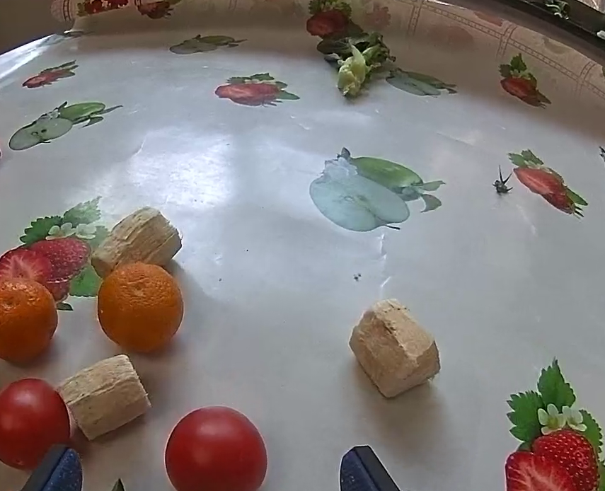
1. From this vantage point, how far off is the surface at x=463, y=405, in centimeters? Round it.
Around 16 cm.
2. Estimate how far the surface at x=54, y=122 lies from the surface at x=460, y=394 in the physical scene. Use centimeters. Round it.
roughly 36 cm
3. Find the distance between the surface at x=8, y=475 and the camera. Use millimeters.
The surface at x=8, y=475 sits about 113 mm away.
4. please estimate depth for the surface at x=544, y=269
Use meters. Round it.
That's 0.24 m.
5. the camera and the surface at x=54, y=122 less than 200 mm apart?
No
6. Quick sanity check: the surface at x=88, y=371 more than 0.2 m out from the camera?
No
